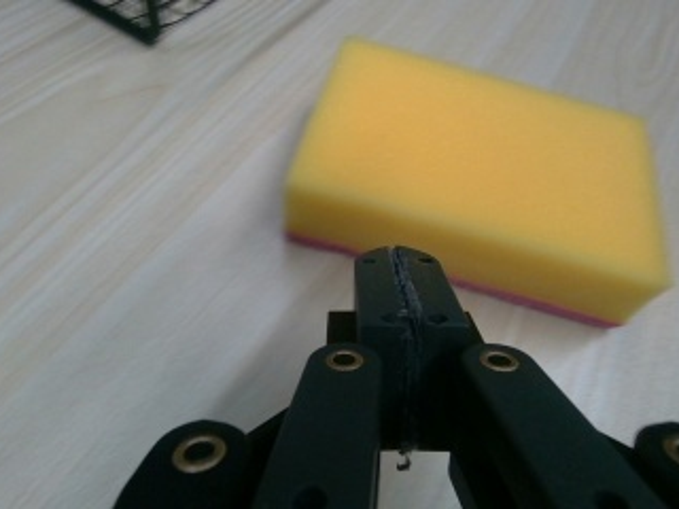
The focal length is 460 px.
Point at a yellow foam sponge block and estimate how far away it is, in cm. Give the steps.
Position in the image: (459, 164)
Endpoints: (307, 133), (660, 233)
Apparent span = sqrt((660 - 307)^2 + (233 - 133)^2) = 367 px
Actual span ≈ 10.7 cm
Depth = focal length * actual span / apparent span = 460 * 10.7 / 367 = 13.4 cm
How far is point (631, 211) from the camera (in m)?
0.14
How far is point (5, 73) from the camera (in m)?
0.17
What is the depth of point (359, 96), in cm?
14.5
